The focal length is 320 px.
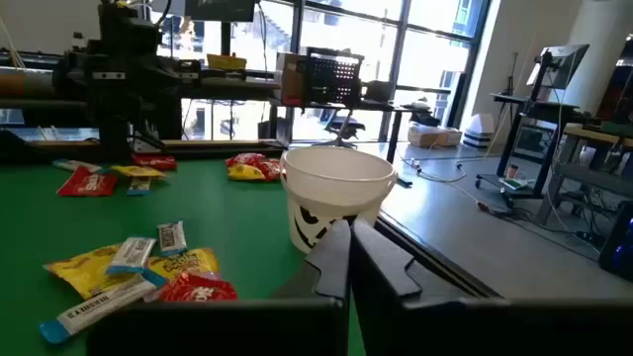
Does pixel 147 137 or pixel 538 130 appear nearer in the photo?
pixel 147 137

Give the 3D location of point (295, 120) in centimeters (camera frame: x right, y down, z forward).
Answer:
(-31.3, -65.3, 352.5)

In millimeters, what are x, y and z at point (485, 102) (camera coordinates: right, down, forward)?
(2454, -1179, 4873)

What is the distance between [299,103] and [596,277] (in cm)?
232.1

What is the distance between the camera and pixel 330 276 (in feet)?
0.217

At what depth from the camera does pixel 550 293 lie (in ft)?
5.911

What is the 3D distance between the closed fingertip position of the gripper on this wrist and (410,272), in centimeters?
4.2

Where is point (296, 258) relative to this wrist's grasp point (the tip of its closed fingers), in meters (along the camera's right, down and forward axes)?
(-0.045, 0.081, 0.296)

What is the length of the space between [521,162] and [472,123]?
1261 mm

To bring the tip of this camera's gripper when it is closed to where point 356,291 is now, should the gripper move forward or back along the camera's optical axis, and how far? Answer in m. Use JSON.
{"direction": "back", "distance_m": 0.018}

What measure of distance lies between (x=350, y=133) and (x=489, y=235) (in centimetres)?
180.3

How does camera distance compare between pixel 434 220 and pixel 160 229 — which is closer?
pixel 160 229

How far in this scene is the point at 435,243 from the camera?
2.204 m

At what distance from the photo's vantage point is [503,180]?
125.07 inches

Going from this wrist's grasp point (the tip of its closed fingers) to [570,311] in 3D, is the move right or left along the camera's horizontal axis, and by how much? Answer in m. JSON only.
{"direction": "right", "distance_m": 0.017}

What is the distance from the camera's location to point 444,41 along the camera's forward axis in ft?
14.921

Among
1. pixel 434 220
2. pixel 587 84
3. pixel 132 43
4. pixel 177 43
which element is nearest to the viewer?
pixel 132 43

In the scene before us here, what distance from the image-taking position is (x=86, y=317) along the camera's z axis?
0.270m

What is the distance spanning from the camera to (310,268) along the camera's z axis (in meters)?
0.070

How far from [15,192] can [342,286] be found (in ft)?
2.055

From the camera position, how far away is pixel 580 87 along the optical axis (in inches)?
154.76

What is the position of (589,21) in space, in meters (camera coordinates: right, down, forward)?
(3.313, -1.977, 3.977)

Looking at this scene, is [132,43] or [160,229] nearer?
[160,229]

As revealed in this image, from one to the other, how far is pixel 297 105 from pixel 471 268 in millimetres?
1675

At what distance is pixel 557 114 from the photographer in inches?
103.80

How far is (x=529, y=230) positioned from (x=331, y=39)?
2.888 meters

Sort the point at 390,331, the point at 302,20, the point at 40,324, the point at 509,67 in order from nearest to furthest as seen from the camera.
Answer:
the point at 390,331 → the point at 40,324 → the point at 302,20 → the point at 509,67
